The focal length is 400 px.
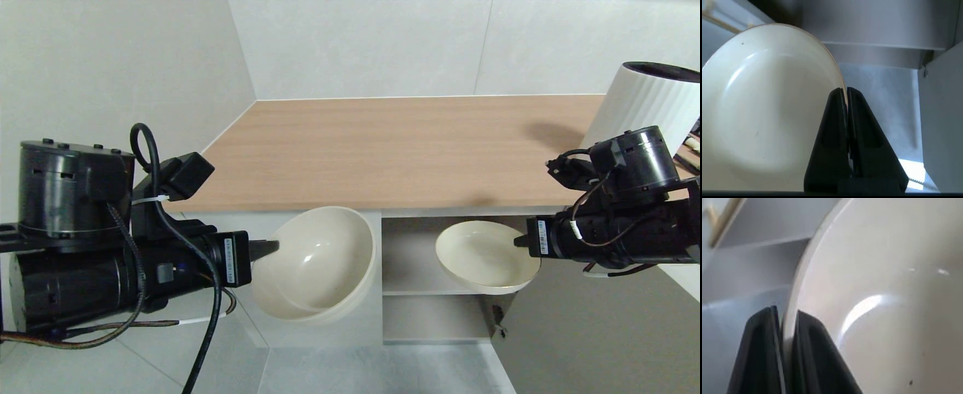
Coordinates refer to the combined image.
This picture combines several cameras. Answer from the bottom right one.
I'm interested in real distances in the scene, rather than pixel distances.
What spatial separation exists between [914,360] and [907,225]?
0.061 meters

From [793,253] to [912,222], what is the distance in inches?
31.29

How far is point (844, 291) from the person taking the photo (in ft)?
0.539

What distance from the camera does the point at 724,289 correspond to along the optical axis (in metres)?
0.827

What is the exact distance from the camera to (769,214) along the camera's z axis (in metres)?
0.628

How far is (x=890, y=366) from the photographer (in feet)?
0.592

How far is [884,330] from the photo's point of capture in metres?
0.181

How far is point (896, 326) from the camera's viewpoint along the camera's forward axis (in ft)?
0.601

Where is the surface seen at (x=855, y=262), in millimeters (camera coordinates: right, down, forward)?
(8, -13, 159)

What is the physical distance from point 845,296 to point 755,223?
473 millimetres

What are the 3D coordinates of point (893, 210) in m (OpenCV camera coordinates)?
(0.020, -0.030, 0.150)

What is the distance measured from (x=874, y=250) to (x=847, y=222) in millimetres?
30

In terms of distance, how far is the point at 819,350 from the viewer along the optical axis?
101mm

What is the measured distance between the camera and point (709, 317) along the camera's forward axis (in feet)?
3.024

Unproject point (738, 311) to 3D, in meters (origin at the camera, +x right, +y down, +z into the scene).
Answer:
(-0.233, 0.036, 0.963)

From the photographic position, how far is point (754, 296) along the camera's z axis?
99.6 centimetres

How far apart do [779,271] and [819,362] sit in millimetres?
827
